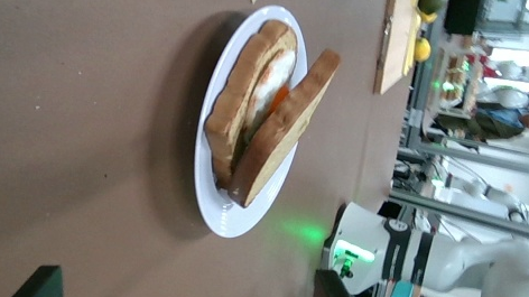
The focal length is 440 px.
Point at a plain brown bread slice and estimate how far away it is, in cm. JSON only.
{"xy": [276, 137], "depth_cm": 33.5}
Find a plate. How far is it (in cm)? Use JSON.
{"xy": [229, 219], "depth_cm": 40.4}
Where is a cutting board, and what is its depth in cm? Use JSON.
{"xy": [396, 62], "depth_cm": 104.5}
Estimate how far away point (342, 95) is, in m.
0.757
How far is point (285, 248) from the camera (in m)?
0.663
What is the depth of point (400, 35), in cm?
101.3
